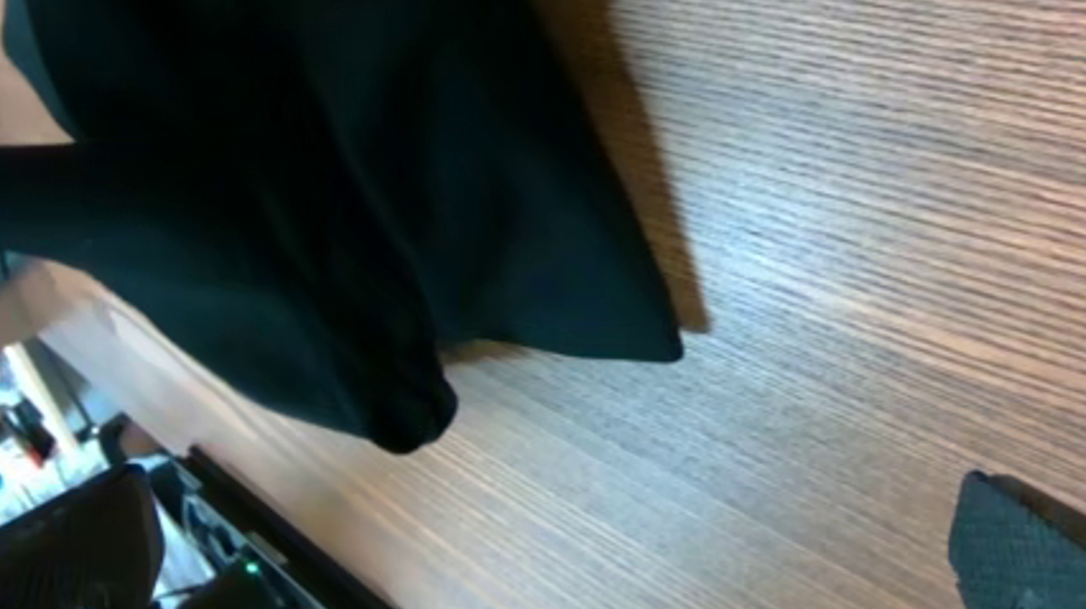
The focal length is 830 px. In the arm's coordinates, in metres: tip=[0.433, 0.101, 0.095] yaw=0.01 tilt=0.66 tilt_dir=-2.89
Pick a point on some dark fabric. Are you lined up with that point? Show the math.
Dark fabric: pixel (330, 187)
Going straight down, the gripper lands at: (892, 151)
Offset right in the image ≈ -0.126 m
Offset up in the image ≈ -0.033 m
Image right, in the arm's axes = (cos(yaw), sin(yaw)) = (cos(0.01), sin(0.01)) = (1.000, 0.010)
Image up, in the arm's axes = (-sin(yaw), cos(yaw)) = (-0.010, 1.000)
Move = offset right × image right + offset up × image up = -0.126 × (1.000, 0.010) + (-0.033) × (-0.010, 1.000) = (-0.126, -0.034) m
New position = tip + move = (0.433, 0.101) + (-0.126, -0.034) = (0.307, 0.067) m
Distance to move = √((-0.126)² + (-0.034)²) = 0.131 m
Lined up (within 0.02 m)? 0.131 ≥ 0.02, so no
